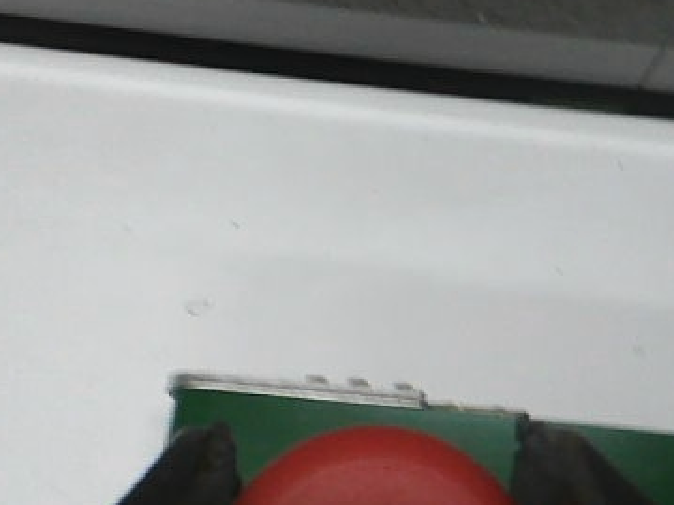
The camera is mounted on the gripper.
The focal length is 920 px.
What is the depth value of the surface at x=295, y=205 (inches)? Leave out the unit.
15
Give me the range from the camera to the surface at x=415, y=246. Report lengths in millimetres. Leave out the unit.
383
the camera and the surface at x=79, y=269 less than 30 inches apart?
yes
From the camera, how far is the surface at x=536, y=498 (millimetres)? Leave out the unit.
112
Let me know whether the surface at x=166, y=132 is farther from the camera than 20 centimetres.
yes
